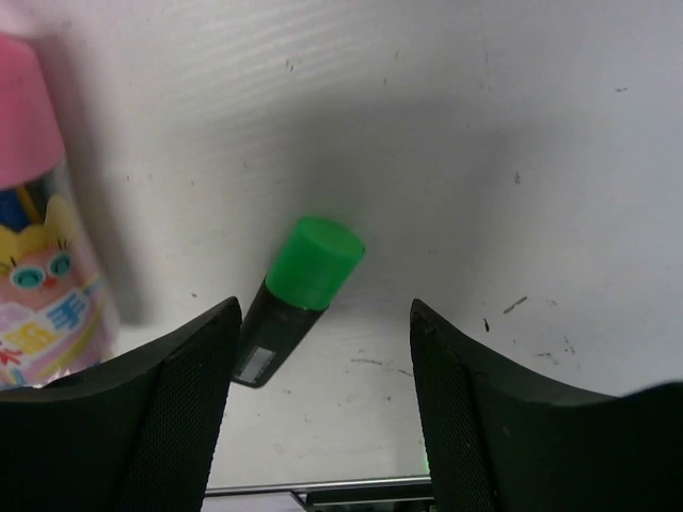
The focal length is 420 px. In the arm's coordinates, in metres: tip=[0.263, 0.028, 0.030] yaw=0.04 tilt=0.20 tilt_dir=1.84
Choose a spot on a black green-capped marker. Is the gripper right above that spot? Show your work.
Black green-capped marker: pixel (321, 253)
Where the gripper would land: (326, 291)
Error right in the image ≈ 0.000 m
Error up in the image ≈ 0.017 m
Image right, in the arm's axes = (cos(yaw), sin(yaw)) = (cos(0.04), sin(0.04)) = (0.999, 0.040)
Image up, in the arm's axes = (-sin(yaw), cos(yaw)) = (-0.040, 0.999)
Move = error right × image right + error up × image up = 0.000 × (0.999, 0.040) + 0.017 × (-0.040, 0.999) = (-0.001, 0.017) m
Target = tip + move = (0.263, 0.028) + (-0.001, 0.017) = (0.262, 0.045) m
Distance to move = √((-0.001)² + 0.017²) = 0.017 m
Lined up (within 0.02 m)? 0.017 < 0.02, so yes
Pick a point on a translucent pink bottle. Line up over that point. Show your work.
Translucent pink bottle: pixel (58, 317)
Where the gripper would land: (326, 291)
Error right in the image ≈ -0.087 m
Error up in the image ≈ 0.005 m (measured in the arm's xy plane; from this camera angle, the point appears below the landing spot)
Image right, in the arm's axes = (cos(yaw), sin(yaw)) = (cos(0.04), sin(0.04)) = (0.999, 0.040)
Image up, in the arm's axes = (-sin(yaw), cos(yaw)) = (-0.040, 0.999)
Move = error right × image right + error up × image up = -0.087 × (0.999, 0.040) + 0.005 × (-0.040, 0.999) = (-0.087, 0.002) m
Target = tip + move = (0.263, 0.028) + (-0.087, 0.002) = (0.176, 0.030) m
Distance to move = √((-0.087)² + 0.002²) = 0.087 m
Already lined up (within 0.02 m)? 0.087 ≥ 0.02, so no
